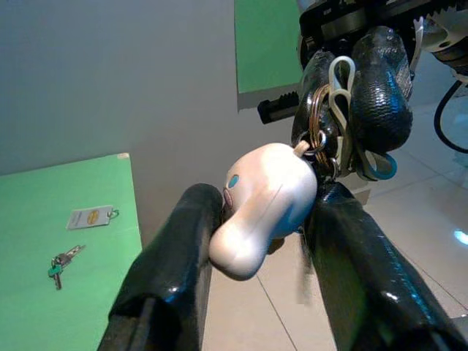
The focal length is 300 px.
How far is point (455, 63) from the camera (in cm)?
25.1
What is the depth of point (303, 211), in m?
0.081
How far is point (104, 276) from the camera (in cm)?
46.1
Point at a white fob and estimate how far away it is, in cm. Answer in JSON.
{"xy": [265, 205], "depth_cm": 7.8}
